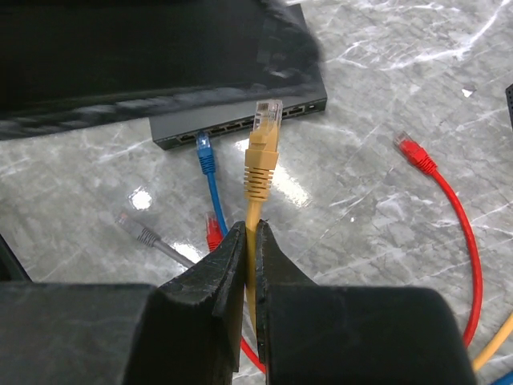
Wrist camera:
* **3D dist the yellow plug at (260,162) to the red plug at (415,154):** 19 centimetres.
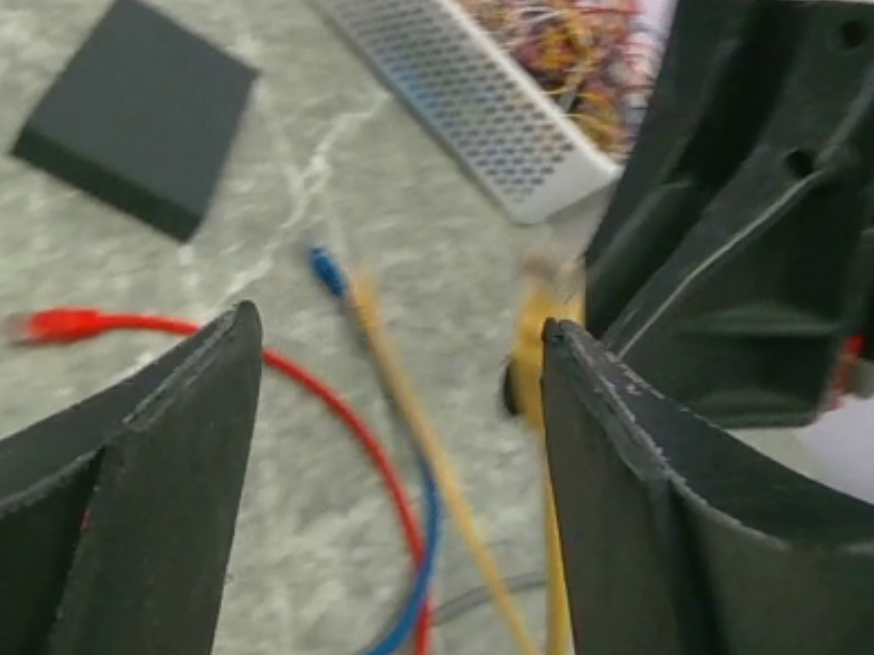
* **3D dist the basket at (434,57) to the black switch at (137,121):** 27 centimetres.
